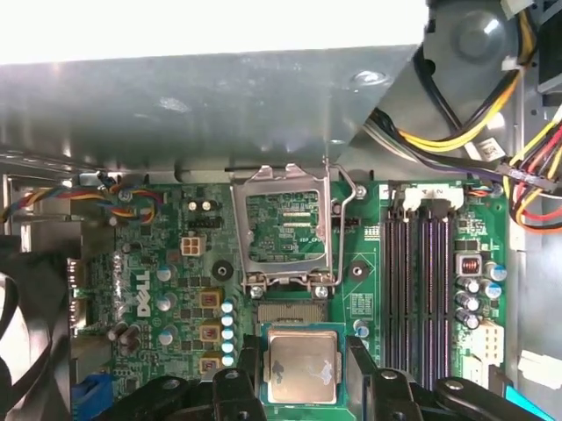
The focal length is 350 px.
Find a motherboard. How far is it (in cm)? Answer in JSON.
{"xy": [176, 298], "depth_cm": 19.7}
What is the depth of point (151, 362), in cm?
19.9
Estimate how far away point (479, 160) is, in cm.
18.0
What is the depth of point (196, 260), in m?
0.196
